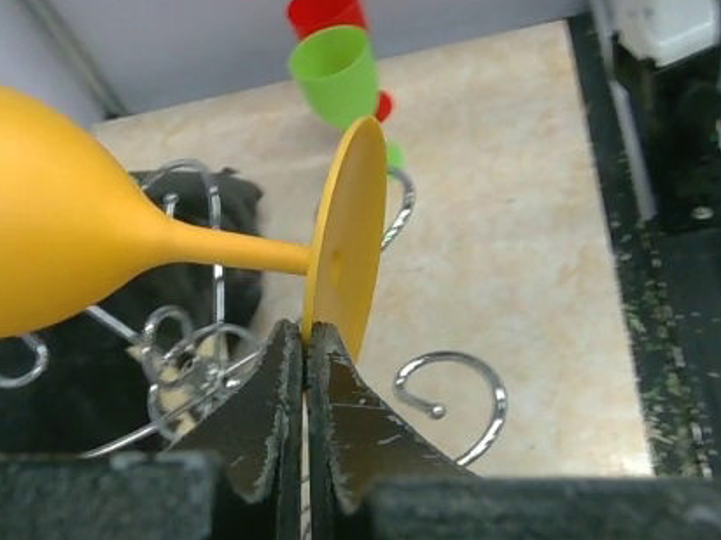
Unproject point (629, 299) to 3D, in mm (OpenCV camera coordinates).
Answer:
(233, 25, 616)

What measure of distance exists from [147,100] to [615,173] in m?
0.723

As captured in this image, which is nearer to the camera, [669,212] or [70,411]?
[70,411]

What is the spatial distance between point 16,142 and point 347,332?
9.8 centimetres

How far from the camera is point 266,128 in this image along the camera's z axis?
90.4cm

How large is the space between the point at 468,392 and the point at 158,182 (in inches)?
14.14

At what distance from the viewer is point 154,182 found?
2.196ft

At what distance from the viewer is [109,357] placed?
0.532 m

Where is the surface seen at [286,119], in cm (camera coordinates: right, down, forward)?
(-10.0, -20.0, 90.1)

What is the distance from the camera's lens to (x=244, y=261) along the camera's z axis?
0.170 metres

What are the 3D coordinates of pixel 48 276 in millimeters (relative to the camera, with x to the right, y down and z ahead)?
(-79, 2, 167)

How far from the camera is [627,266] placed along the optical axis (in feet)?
2.087

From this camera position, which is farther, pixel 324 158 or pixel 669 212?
pixel 324 158

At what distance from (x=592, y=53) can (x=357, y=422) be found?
81.2cm

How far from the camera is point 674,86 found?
57.1cm

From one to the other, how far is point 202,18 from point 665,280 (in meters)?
0.693

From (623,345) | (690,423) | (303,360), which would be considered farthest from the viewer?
(623,345)

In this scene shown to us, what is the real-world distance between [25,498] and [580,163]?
29.02 inches

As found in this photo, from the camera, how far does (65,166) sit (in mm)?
168

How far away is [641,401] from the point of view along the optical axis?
563mm

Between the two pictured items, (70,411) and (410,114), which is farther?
(410,114)

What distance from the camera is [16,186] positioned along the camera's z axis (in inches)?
6.33

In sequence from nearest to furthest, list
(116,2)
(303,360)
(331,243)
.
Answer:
(303,360)
(331,243)
(116,2)
